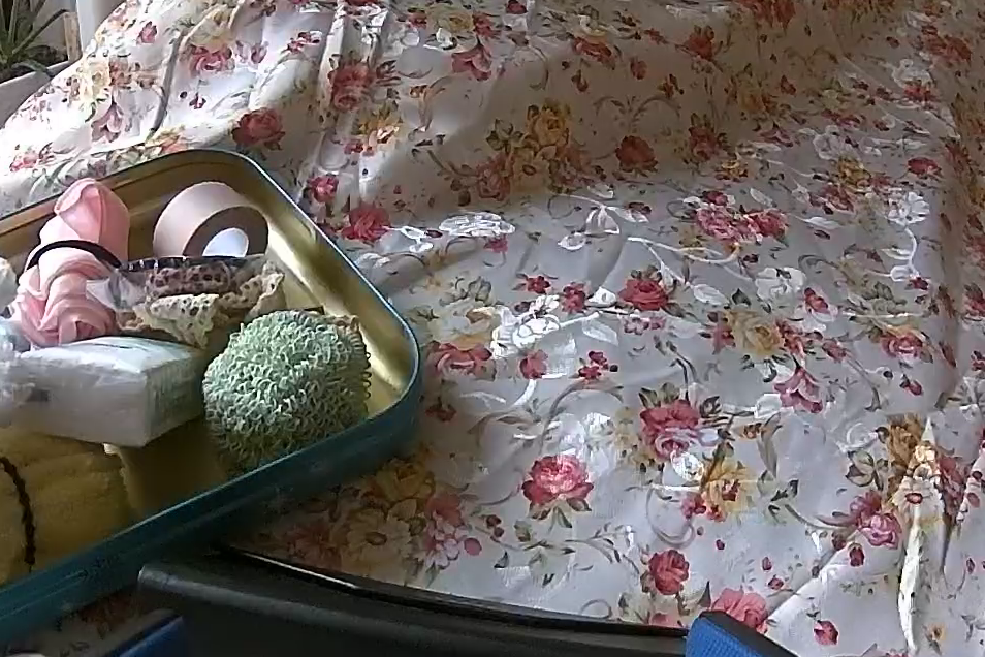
Which image direction, left or right, takes a centred tool toward the green knitted ball? left
In photo terms, if a rope tied to the teal tin tray at (187, 472) is pulled leftwards, does the teal tin tray at (187, 472) move toward the centre or away from the centre? away from the centre
